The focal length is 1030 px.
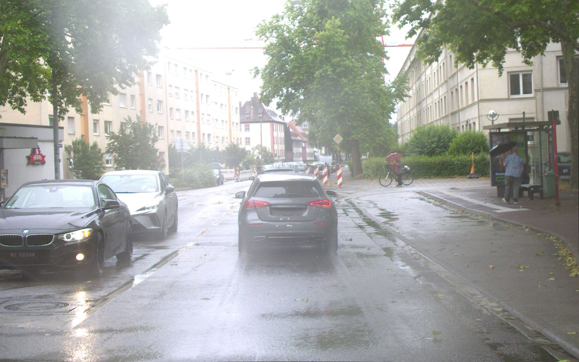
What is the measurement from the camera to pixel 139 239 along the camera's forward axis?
1431 cm

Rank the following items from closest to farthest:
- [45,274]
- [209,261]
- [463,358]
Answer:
1. [463,358]
2. [45,274]
3. [209,261]

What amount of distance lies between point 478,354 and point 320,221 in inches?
361

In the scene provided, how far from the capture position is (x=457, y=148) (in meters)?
64.8

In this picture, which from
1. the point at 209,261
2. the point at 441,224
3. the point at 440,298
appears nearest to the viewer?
the point at 440,298

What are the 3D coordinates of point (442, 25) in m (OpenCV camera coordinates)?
(5.65, -5.49, 37.75)

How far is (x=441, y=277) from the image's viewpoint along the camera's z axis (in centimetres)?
1418

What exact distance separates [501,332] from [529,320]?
2.54 feet

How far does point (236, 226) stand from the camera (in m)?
17.4

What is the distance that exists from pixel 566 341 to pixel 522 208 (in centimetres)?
2004

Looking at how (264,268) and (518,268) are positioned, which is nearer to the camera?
(518,268)

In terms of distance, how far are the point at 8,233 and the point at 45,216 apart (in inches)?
21.3

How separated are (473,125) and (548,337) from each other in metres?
68.5

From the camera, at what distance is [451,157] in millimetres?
60914

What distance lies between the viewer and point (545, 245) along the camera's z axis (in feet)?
61.1

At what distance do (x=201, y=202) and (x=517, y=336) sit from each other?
909 centimetres

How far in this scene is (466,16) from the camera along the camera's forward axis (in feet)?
99.8

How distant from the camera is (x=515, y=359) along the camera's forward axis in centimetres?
842

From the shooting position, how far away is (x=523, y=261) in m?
16.1

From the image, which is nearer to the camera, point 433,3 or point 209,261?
point 209,261

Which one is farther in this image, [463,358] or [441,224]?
[441,224]

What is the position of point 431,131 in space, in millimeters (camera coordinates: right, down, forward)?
(9109, -2849, 65416)

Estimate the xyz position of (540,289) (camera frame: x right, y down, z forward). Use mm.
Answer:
(3062, 1351, 12516)
